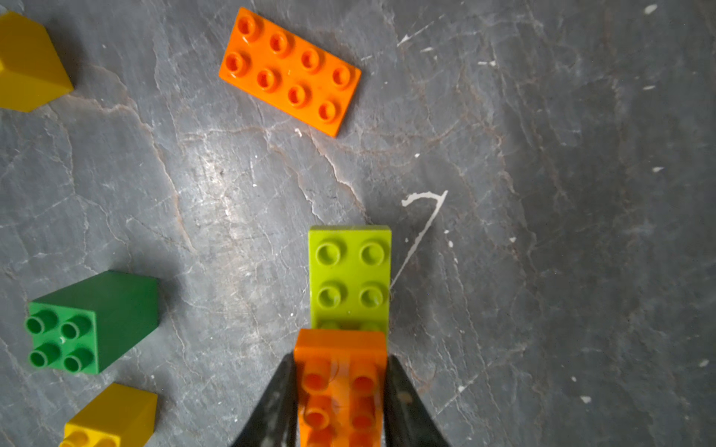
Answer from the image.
* **approx. length of the orange plate located at 274,66:** 6cm
